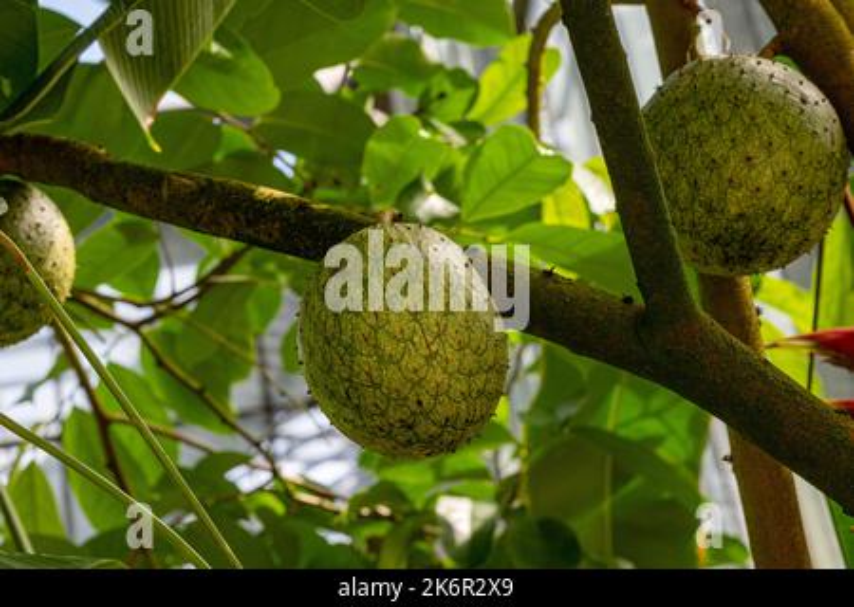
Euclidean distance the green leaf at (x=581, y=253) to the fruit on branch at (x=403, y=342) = 0.39 m
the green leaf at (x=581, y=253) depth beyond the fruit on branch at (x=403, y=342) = 0.36 m
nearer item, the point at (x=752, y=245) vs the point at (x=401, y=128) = the point at (x=752, y=245)
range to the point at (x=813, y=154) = 1.21 m
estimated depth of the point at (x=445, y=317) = 1.13 m
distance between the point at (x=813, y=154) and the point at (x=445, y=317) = 0.26 m
